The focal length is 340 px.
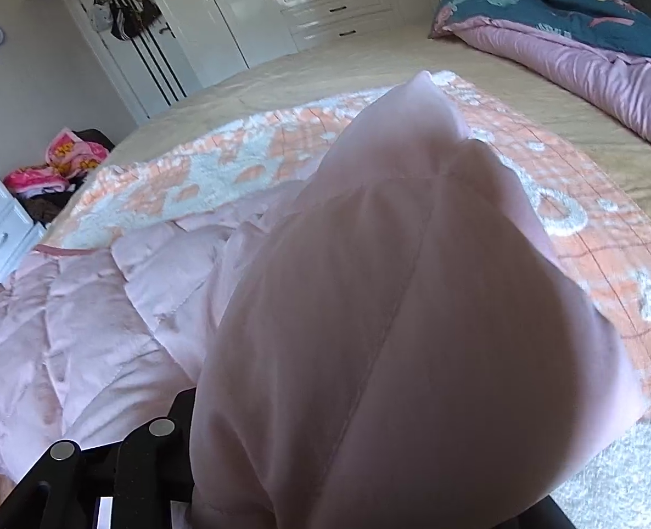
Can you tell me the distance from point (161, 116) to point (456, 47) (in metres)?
1.268

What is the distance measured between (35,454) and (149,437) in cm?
12.2

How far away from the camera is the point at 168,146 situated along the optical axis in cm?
83.2

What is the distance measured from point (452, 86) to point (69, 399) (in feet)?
2.288

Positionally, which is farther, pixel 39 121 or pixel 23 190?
pixel 39 121

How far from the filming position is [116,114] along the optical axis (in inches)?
102.21

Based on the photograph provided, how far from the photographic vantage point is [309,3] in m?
1.912

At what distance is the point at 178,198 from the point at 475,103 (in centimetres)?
52.5

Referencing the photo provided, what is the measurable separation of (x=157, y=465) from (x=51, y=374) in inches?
5.91

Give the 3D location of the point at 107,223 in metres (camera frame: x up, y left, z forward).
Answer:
(0.090, 0.434, 0.572)

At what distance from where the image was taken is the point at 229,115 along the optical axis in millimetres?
841

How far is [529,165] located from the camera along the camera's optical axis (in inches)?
12.71

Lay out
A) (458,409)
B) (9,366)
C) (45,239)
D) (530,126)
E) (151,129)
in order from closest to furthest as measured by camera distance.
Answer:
1. (458,409)
2. (9,366)
3. (530,126)
4. (45,239)
5. (151,129)

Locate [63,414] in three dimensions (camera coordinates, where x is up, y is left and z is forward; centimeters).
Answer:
(-7.6, 13.1, 12.0)

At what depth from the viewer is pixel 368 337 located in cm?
6.3

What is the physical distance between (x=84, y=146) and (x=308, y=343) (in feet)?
8.008

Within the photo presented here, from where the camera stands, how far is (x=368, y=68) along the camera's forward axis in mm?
814

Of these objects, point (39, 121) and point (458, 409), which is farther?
point (39, 121)

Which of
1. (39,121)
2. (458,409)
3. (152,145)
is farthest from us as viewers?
(39,121)

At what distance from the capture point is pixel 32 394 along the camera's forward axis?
0.429 feet

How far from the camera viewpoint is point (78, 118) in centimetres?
205.9

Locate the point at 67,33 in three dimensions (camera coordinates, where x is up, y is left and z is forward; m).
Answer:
(2.254, 2.277, 1.870)

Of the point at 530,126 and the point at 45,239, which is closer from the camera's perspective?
the point at 530,126
